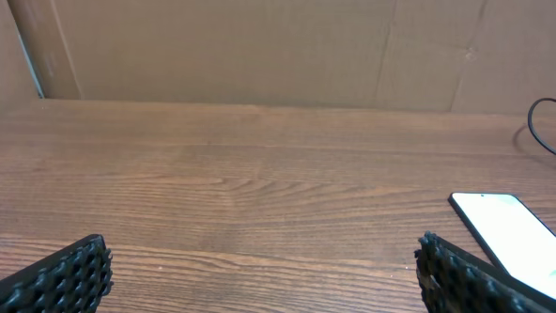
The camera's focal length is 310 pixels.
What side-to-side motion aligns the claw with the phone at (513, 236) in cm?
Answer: right by 26.1
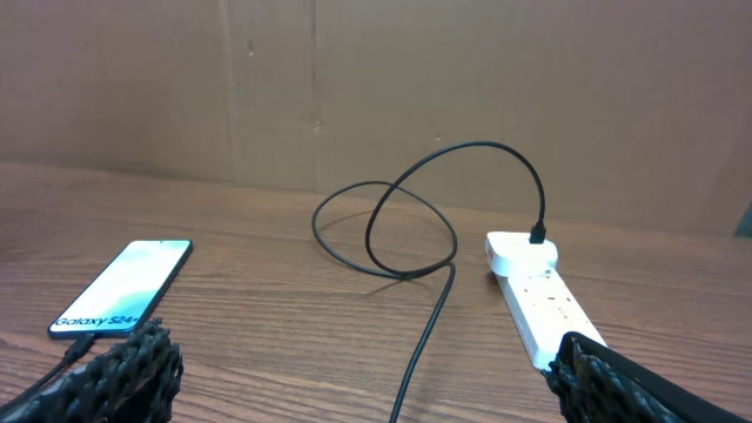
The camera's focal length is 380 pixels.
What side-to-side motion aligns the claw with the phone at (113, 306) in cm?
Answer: left by 24.8
